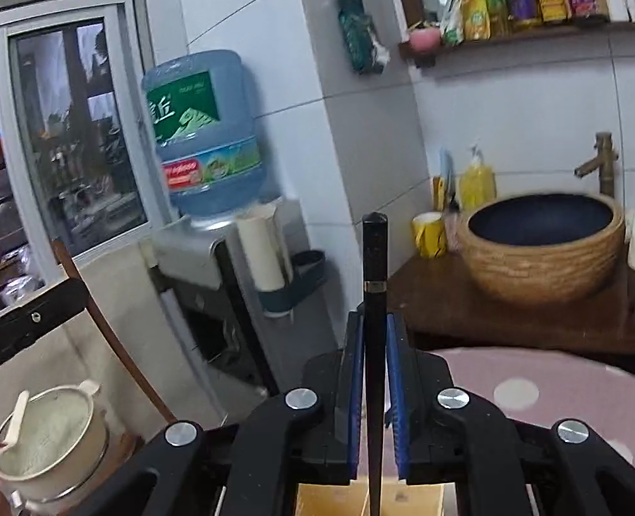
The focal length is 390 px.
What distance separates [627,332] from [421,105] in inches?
33.18

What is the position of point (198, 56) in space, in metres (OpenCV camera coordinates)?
(-0.278, -0.435, 0.752)

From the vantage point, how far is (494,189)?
1002mm

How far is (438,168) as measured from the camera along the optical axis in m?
1.107

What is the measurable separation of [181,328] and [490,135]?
1056mm

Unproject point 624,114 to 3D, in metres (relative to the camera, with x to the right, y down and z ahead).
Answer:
(0.744, -0.342, 0.687)

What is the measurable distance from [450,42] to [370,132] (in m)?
0.314

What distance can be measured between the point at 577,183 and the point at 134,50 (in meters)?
1.297

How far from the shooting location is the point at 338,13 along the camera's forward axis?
79.8 cm

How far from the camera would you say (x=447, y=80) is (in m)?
0.973

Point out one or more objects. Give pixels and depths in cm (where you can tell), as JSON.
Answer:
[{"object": "stool", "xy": [72, 496]}, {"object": "pink dotted tablecloth", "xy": [595, 424]}, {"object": "wicker basin", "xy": [544, 247]}, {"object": "black chopstick", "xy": [375, 386], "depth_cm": 11.2}]

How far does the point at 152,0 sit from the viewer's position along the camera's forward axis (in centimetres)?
91.8

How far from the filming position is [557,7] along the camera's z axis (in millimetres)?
621

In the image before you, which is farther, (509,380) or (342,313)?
(342,313)

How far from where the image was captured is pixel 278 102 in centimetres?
88.5

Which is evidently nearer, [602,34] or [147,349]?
[602,34]

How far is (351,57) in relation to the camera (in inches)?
32.48

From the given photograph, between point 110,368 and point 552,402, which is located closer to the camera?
point 552,402
